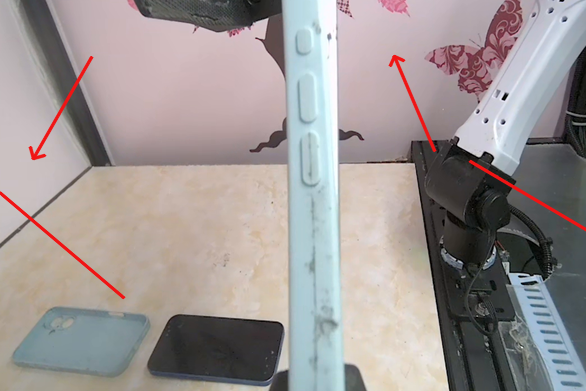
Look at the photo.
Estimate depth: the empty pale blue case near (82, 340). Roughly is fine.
Around 464 mm

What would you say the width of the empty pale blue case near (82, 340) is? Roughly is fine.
Around 85 mm

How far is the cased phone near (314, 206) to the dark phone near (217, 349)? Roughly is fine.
Around 409 mm

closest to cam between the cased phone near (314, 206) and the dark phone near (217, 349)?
The cased phone

